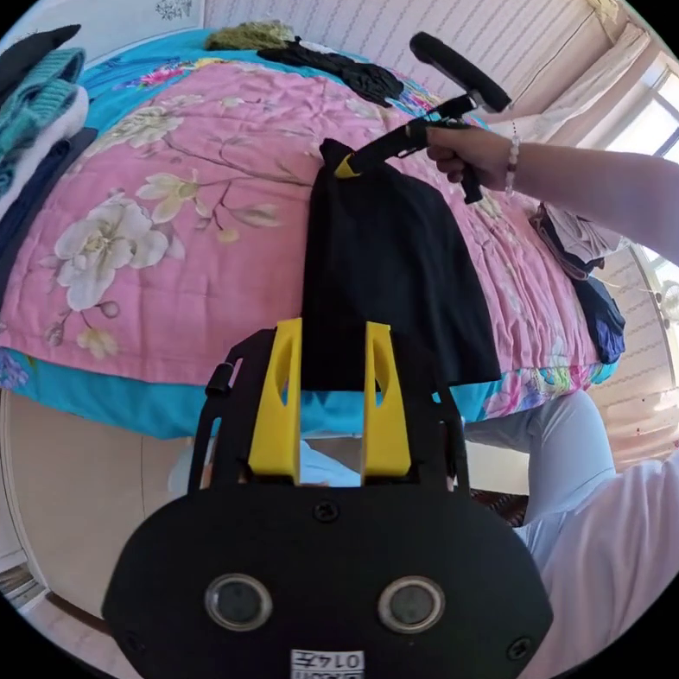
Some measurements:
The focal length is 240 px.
From the lens, the spot at pixel [466, 377] is about 278 millimetres away.
A straight line from the spot at pixel [434, 334] to the spot at pixel [393, 197] would be 203 millimetres long.
In the comparison between the spot at pixel [435, 499] and the spot at pixel [393, 197], the closer to the camera is the spot at pixel [435, 499].
Out of the spot at pixel [210, 323] and the spot at pixel [267, 447], the one further from the camera is the spot at pixel [210, 323].
The spot at pixel [435, 499] lies at a distance from the spot at pixel [227, 116] of about 539 millimetres.
The spot at pixel [227, 116] sits 286 millimetres from the camera.
In camera coordinates, the spot at pixel [434, 334] has a depth of 268 millimetres.
